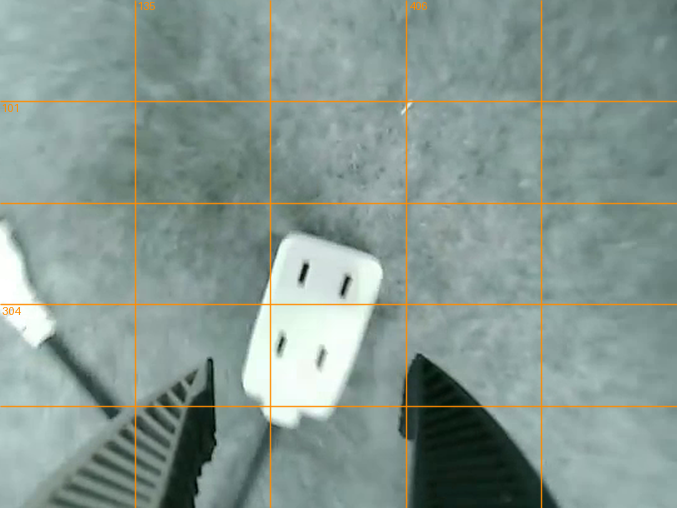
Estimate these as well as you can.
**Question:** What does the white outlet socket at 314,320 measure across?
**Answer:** I'd say 30 millimeters.

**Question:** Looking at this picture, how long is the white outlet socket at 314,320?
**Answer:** 58 millimeters or so.

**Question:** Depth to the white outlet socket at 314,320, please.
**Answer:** I'd estimate 159 millimeters.

